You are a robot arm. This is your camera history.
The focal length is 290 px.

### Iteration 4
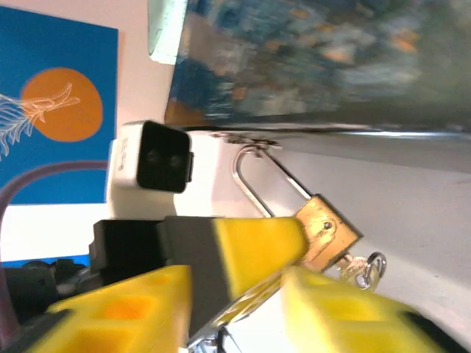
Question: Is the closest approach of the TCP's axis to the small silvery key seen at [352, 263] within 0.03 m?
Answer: No


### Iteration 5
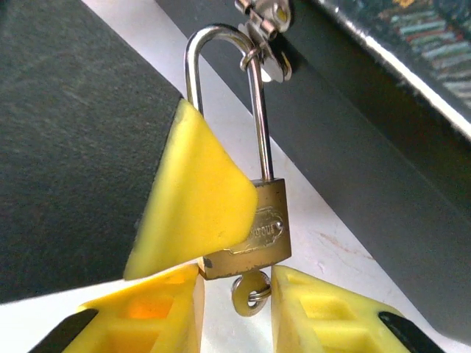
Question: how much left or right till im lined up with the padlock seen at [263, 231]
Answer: 0.007 m right

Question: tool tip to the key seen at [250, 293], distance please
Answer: 0.006 m


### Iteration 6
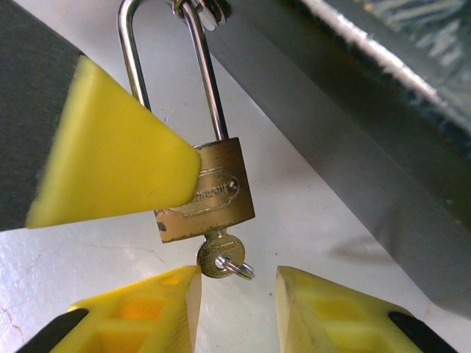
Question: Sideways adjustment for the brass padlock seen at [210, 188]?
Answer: 0.008 m left

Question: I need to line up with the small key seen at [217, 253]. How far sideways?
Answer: 0.006 m left

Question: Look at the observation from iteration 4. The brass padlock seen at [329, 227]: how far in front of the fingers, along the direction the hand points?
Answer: 0.029 m


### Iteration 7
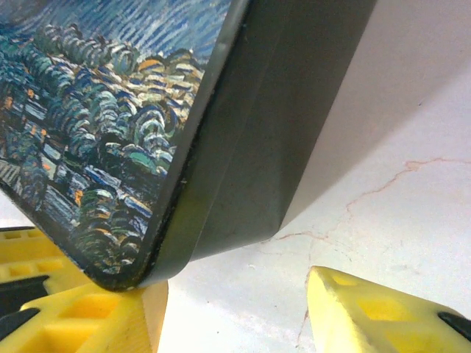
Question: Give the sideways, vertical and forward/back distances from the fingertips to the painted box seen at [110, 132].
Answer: 0.030 m left, 0.051 m up and 0.004 m back

